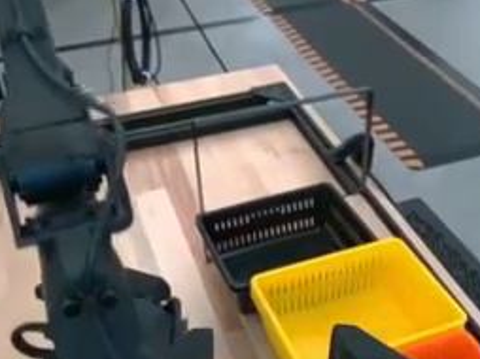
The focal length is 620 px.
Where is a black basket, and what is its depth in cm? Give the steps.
Pixel: (274, 231)
Endpoints: (218, 266), (341, 195)
Apparent span = √((341 − 218)² + (266 − 195)²) = 142 px
Real span ≈ 16.3 cm
Depth = focal length × real span ÷ apparent span = 620 × 16.3 ÷ 142 = 71.2 cm
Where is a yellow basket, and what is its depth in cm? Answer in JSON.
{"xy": [352, 299], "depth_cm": 60.4}
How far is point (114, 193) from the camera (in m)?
0.434
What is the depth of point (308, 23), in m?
3.391
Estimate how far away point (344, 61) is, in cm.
305.2
